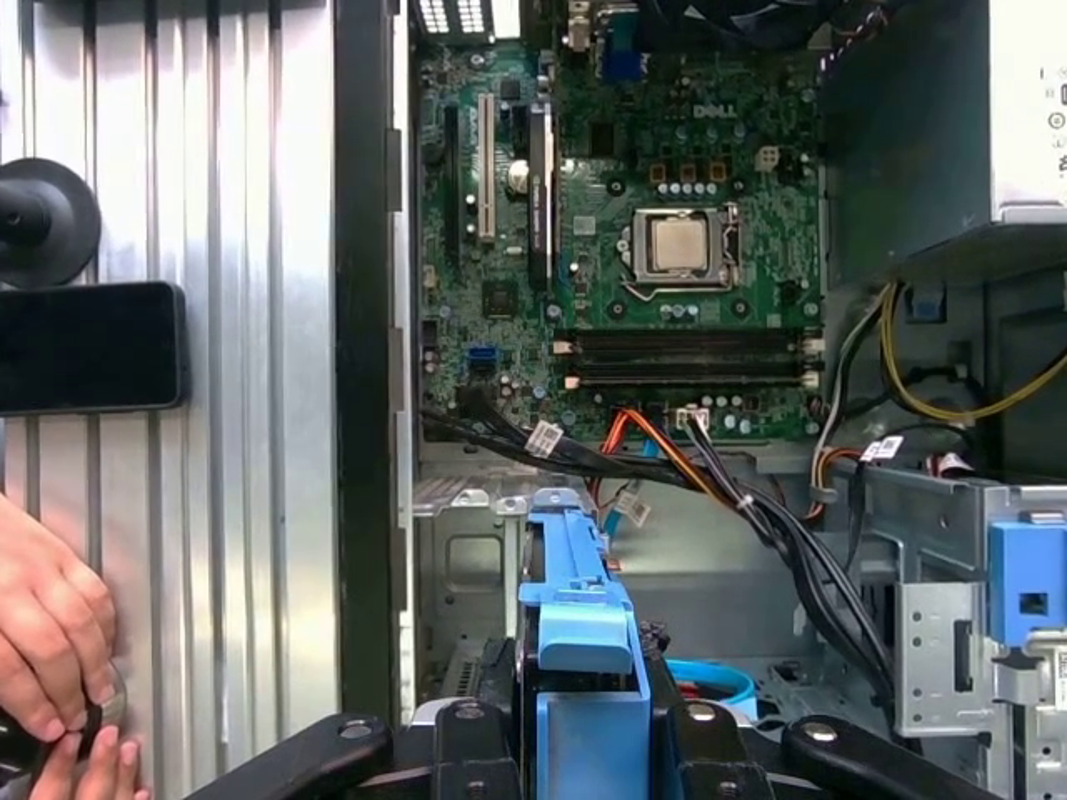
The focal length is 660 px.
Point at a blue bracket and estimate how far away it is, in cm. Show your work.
Location: (1027, 550)
Endpoints: (1027, 524), (1027, 639)
Size in pixels = 639 - 524 = 115 px
Actual size ~ 4.4 cm
Depth = focal length * actual size / size in pixels = 660 * 4.4 / 115 = 25.3 cm
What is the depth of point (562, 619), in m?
0.126
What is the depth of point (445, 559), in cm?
41.5
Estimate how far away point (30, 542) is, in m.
0.397
